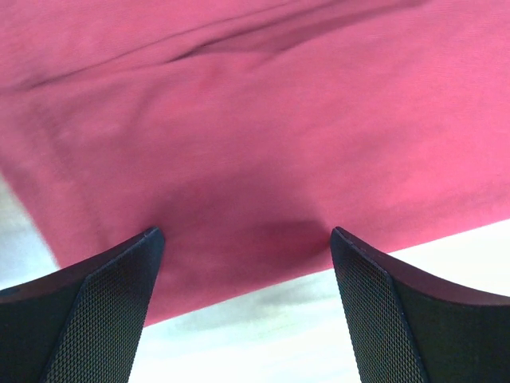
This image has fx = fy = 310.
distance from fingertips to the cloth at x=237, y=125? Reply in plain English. It measures 5.1 centimetres.
